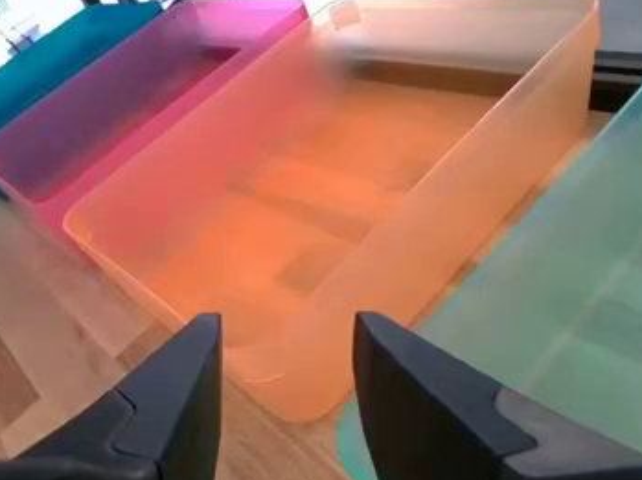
The lateral correction needed for the orange bin @ <357, 217> is to the right.
Relative to the camera, the orange bin @ <357, 217> sits at a depth of 0.34 m.
